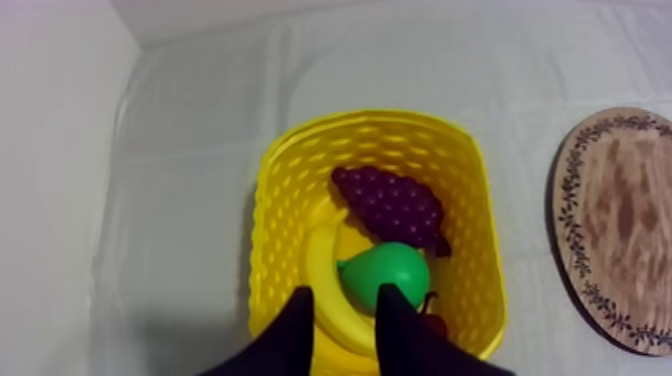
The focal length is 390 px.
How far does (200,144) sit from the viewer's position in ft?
1.533

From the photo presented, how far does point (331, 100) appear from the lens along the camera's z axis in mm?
458

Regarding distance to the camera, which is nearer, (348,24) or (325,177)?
(325,177)

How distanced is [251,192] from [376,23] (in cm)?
28.3

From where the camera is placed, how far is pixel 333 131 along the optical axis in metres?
0.336

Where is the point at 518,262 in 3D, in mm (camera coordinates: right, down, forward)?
(186, 72, 358)

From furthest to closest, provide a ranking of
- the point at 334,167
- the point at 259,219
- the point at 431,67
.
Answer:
the point at 431,67 → the point at 334,167 → the point at 259,219

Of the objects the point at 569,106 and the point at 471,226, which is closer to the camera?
the point at 471,226

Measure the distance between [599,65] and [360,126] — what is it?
371mm

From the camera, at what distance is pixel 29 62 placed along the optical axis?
12.87 inches

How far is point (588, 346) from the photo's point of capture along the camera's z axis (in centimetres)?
31.1

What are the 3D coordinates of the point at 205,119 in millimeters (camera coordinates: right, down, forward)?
(-170, -94, 481)

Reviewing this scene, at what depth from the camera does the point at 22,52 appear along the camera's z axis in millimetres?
314

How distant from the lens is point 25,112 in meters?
0.327

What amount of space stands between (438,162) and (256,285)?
0.189 meters

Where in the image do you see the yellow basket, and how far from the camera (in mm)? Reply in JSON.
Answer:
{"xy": [284, 190], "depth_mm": 337}

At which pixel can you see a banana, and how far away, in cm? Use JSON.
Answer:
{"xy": [321, 271], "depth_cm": 35.6}

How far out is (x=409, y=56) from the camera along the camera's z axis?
1.524 feet

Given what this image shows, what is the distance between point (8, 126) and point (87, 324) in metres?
0.262
